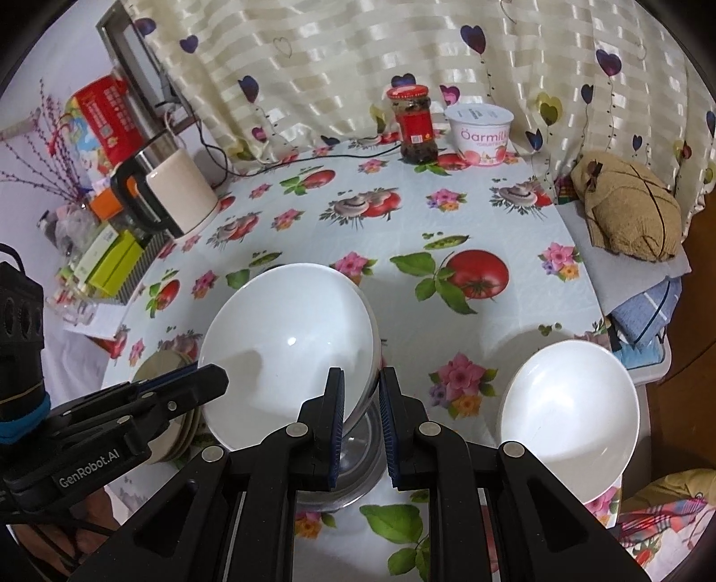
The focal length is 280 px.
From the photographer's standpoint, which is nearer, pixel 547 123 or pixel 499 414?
pixel 499 414

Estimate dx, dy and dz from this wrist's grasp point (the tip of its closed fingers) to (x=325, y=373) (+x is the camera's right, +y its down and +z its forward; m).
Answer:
(-0.021, 0.005, 0.035)

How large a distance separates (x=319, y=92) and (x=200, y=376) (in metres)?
0.54

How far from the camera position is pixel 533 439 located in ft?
0.54

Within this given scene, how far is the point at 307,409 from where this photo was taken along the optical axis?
90mm

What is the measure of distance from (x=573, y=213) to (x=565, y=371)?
1.627 ft

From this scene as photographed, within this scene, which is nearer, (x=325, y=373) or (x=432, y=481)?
(x=432, y=481)

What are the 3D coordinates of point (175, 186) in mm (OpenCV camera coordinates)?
(-361, -235, 425)

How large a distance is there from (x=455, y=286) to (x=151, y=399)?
26.6 cm

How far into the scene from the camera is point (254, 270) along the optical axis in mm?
369

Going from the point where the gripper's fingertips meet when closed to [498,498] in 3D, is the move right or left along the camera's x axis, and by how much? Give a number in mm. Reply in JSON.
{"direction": "right", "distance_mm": 38}

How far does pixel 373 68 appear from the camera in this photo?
36.9 cm

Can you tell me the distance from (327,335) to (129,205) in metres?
0.48

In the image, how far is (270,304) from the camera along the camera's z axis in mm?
167

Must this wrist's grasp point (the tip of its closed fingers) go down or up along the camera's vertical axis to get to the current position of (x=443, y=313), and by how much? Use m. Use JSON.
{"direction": "up", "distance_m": 0.028}

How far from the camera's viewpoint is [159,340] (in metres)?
0.35

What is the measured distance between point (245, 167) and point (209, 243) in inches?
10.20

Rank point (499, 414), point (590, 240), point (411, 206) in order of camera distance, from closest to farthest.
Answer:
point (499, 414) < point (411, 206) < point (590, 240)

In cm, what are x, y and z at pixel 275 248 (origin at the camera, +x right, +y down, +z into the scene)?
(-11.8, -8.1, 38.0)

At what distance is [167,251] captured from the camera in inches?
20.30

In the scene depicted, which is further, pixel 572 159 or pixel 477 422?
pixel 572 159

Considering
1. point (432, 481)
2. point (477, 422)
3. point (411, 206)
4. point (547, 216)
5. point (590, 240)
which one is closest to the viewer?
point (432, 481)

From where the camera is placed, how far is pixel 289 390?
0.540 feet

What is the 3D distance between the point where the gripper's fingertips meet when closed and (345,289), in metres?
0.05

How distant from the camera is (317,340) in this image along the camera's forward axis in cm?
16.9

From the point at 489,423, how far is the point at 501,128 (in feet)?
1.29

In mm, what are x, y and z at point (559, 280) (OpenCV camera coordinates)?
(212, -25, 231)
